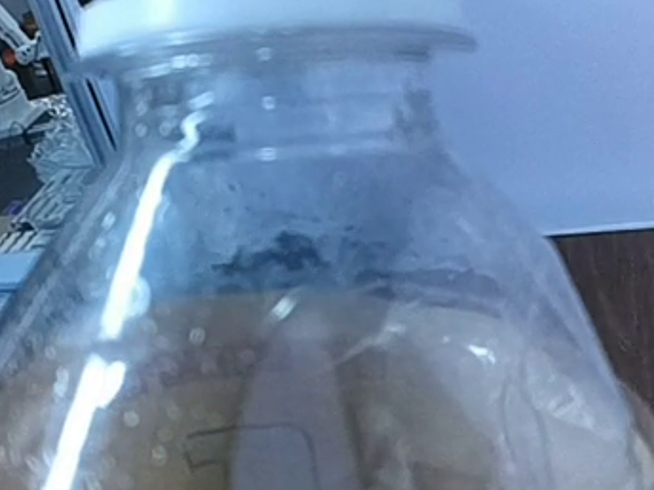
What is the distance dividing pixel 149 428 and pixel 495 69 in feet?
2.024

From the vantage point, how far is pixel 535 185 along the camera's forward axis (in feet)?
2.231

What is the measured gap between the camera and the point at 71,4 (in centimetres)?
63.6

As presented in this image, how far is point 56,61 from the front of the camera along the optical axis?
2.206 ft

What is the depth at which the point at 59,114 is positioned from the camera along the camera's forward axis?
1.063 meters

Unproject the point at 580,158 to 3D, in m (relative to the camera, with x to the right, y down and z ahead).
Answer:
(0.272, -0.092, 0.652)

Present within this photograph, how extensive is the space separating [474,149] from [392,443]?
0.642 m

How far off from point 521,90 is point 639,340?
0.271m

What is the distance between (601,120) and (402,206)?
639 mm

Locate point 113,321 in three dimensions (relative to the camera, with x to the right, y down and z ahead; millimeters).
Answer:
(-21, 8, 61)

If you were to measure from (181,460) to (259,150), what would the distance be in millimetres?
29

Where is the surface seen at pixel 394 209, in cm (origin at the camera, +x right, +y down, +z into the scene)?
(0.6, -0.3, 6.1)

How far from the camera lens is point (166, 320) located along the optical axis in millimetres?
60

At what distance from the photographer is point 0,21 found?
1149 millimetres

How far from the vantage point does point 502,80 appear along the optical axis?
2.032 feet

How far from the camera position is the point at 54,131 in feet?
3.405

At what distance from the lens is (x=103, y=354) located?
0.196 ft
